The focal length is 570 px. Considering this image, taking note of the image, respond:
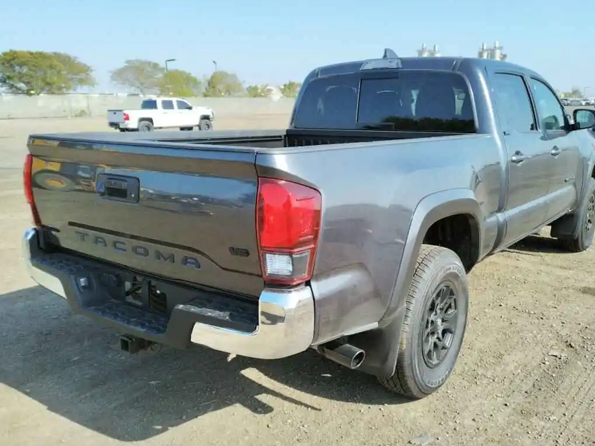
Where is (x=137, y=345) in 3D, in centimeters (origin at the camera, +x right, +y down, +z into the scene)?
(-83, 64, 300)

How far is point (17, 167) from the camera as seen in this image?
47.7 feet

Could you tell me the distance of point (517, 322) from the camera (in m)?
4.39

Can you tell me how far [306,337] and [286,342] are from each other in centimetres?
11

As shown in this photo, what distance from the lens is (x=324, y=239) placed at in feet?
8.00

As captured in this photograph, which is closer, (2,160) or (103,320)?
(103,320)

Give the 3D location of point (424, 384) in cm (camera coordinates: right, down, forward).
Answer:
(72, 91, 321)

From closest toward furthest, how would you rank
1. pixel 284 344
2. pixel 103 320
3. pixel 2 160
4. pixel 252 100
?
1. pixel 284 344
2. pixel 103 320
3. pixel 2 160
4. pixel 252 100

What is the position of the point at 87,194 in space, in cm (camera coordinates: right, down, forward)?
(-113, -15, 313)

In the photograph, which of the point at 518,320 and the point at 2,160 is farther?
the point at 2,160

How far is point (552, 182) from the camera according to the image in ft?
16.4

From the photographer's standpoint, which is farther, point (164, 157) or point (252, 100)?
point (252, 100)

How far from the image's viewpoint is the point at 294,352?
2.45 m

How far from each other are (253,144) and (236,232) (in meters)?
2.60

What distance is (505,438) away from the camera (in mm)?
2888

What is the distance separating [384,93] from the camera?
14.8 ft

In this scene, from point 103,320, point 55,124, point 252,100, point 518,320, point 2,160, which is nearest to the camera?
point 103,320

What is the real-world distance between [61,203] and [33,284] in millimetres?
2312

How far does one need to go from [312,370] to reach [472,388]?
1.00 metres

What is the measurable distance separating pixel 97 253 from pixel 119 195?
1.51ft

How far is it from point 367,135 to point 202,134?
1.31m

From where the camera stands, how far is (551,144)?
4909mm

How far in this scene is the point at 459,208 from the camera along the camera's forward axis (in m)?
3.36
